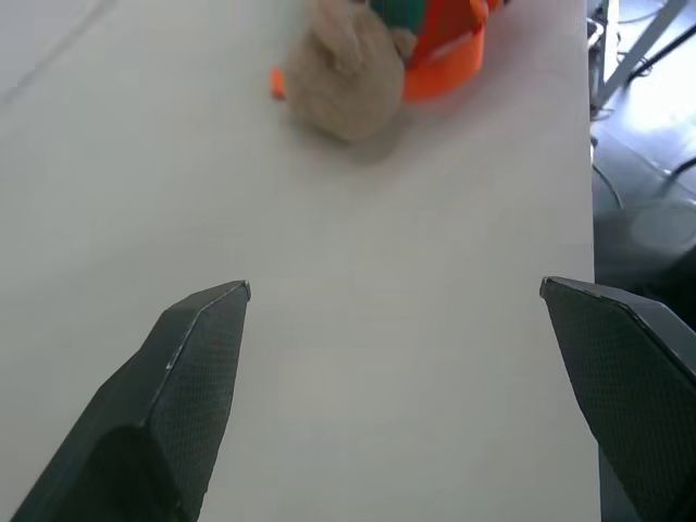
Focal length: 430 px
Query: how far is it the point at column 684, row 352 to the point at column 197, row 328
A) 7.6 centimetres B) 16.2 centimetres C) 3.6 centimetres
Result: A
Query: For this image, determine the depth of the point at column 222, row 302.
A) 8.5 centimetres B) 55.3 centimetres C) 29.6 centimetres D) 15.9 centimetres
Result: A
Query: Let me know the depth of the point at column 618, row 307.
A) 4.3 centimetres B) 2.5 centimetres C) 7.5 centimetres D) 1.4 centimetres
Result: C
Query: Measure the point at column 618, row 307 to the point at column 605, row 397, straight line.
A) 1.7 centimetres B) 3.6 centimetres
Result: A
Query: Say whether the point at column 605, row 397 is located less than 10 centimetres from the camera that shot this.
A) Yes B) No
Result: A
